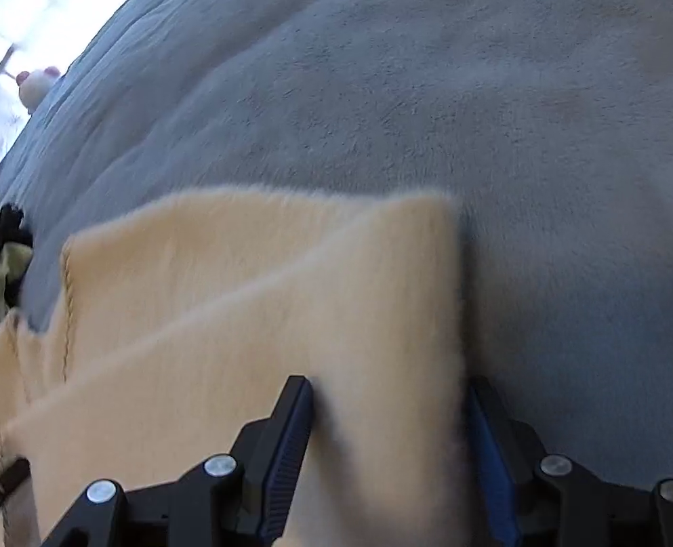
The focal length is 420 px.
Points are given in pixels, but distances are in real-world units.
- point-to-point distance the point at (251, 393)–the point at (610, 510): 11 centimeters
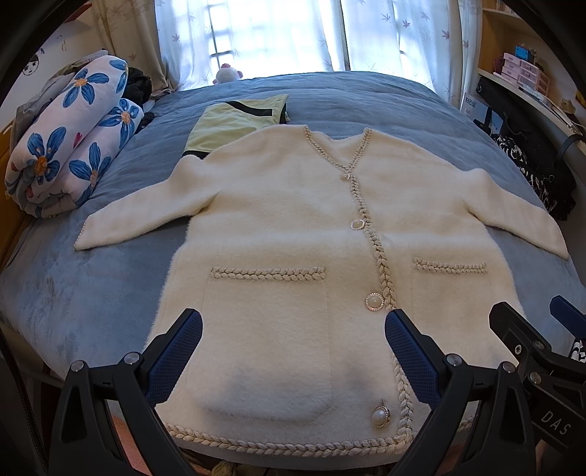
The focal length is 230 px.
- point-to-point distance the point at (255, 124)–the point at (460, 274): 53 centimeters
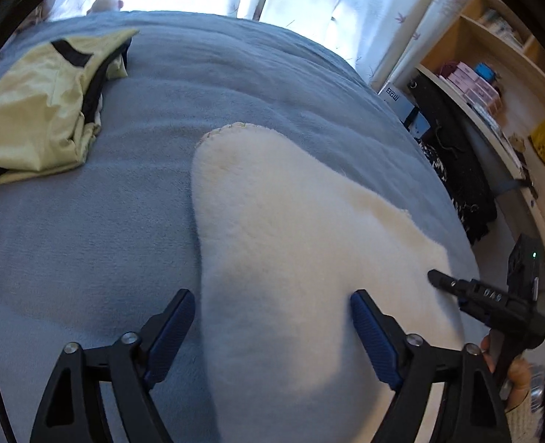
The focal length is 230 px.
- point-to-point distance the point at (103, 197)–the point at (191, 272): 10 centimeters
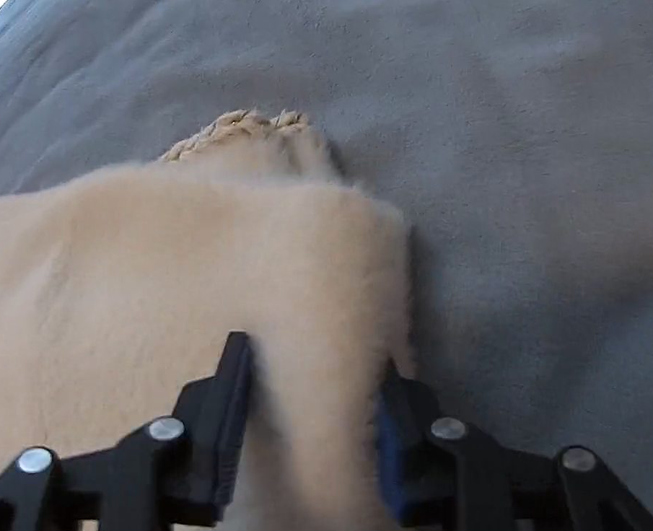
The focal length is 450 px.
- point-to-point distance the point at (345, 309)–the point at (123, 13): 36 centimeters
